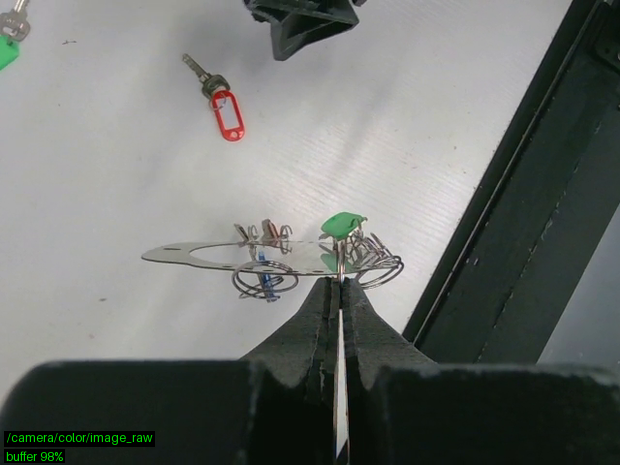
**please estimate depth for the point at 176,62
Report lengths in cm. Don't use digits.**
Forty-one centimetres.

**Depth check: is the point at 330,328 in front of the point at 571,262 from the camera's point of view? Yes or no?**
Yes.

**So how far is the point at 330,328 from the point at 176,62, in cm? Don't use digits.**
Thirty-eight centimetres.

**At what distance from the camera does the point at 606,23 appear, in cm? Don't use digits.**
Forty-three centimetres.

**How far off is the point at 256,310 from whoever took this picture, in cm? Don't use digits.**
Forty-one centimetres.

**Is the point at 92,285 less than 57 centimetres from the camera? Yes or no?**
Yes.

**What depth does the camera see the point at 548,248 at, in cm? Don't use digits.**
Forty-three centimetres.

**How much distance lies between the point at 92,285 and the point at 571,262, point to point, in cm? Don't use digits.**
Forty-nine centimetres.

